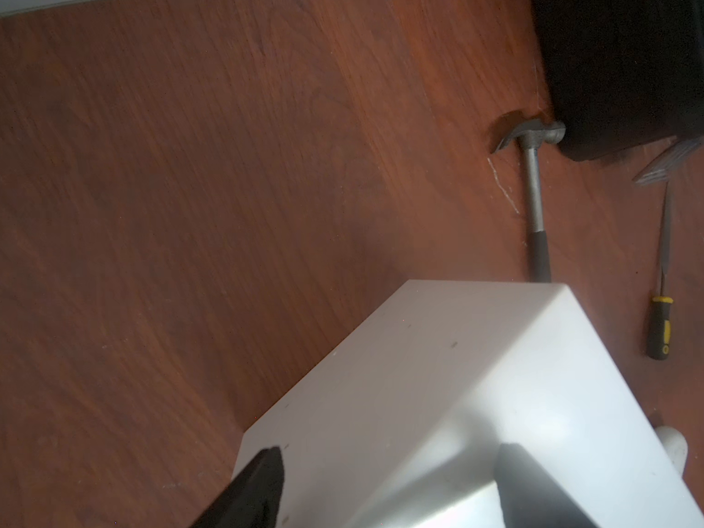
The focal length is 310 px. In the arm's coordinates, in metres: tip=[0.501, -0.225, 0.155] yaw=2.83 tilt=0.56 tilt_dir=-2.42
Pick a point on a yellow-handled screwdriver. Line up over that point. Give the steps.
Yellow-handled screwdriver: pixel (661, 304)
Going straight down, the gripper lands at: (337, 353)
Gap right in the picture ≈ 0.337 m
Gap up in the picture ≈ 0.023 m
Picture right, in the arm's axes = (cos(yaw), sin(yaw)) = (cos(2.83), sin(2.83)) = (-0.952, 0.307)
Picture up, in the arm's axes = (-sin(yaw), cos(yaw)) = (-0.307, -0.952)
Move = gap right × picture right + gap up × picture up = 0.337 × (-0.952, 0.307) + 0.023 × (-0.307, -0.952) = (-0.328, 0.082) m
New position = tip + move = (0.501, -0.225) + (-0.328, 0.082) = (0.173, -0.143) m
Distance to move = √((-0.328)² + 0.082²) = 0.338 m
Lined up to begin with (within 0.02 m)? 0.338 ≥ 0.02, so no
